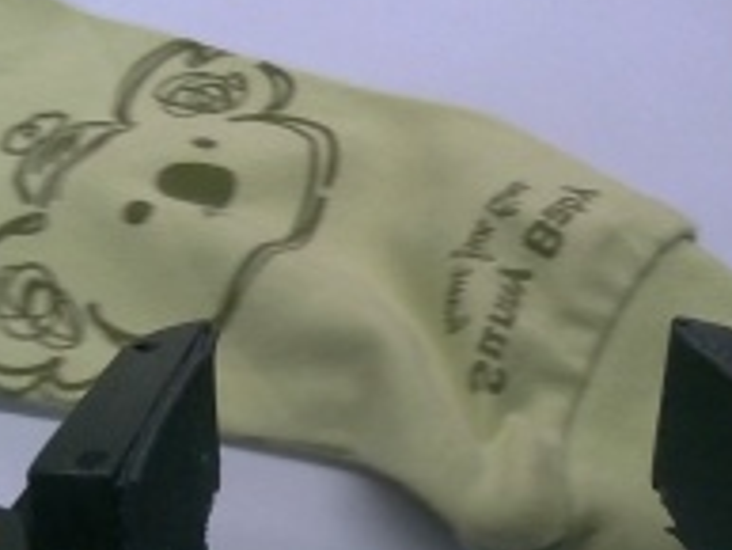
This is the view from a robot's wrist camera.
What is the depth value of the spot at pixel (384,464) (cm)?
12.4 centimeters.

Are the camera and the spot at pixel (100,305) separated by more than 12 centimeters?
Yes.

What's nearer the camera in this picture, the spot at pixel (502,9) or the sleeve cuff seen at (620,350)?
The sleeve cuff seen at (620,350).

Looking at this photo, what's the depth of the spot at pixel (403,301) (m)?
0.143 meters.

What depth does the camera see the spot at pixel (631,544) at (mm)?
118 millimeters.

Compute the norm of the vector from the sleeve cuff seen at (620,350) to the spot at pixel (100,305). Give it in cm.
9.2 centimeters.

